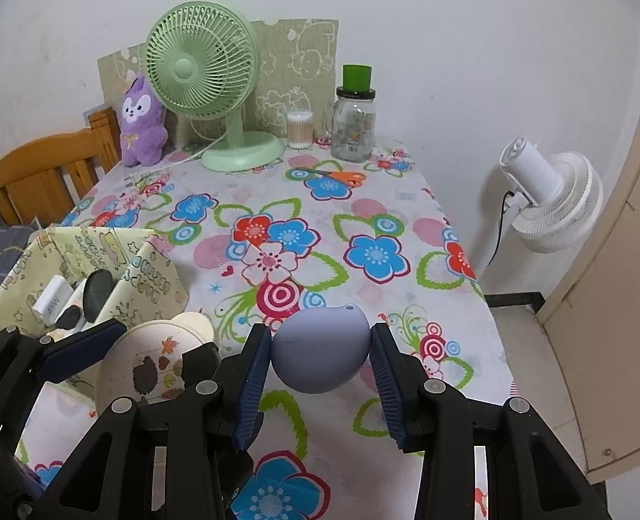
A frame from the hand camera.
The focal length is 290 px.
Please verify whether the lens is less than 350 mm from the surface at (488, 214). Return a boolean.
False
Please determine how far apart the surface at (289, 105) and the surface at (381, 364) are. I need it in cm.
~63.2 cm
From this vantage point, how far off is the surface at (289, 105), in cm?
I'd estimate 58.9 cm.
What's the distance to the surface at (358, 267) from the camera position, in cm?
The camera is 33.7 cm from the surface at (358, 267).
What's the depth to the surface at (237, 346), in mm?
Its depth is about 260 mm.
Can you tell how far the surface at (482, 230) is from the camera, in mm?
Depth: 836 mm.
